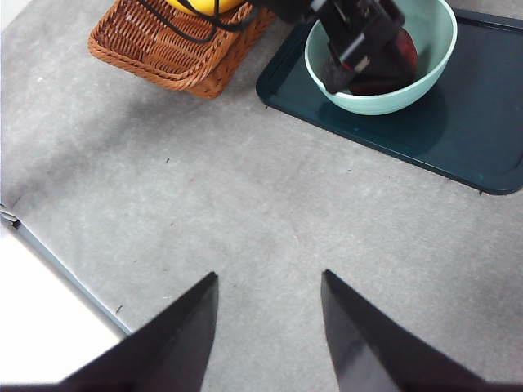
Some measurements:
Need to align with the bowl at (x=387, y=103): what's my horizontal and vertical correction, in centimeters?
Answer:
Right 9.3 cm and up 3.4 cm.
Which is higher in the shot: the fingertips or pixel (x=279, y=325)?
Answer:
The fingertips.
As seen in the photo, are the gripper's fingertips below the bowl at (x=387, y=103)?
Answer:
Yes.
